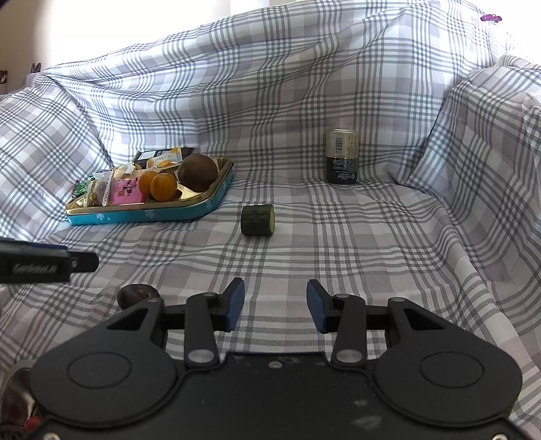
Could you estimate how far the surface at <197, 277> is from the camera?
242 millimetres
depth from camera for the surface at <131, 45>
377 millimetres
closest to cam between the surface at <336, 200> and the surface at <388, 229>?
The surface at <388, 229>
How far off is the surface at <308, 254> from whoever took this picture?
268 millimetres
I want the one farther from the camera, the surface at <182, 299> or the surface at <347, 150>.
The surface at <347, 150>
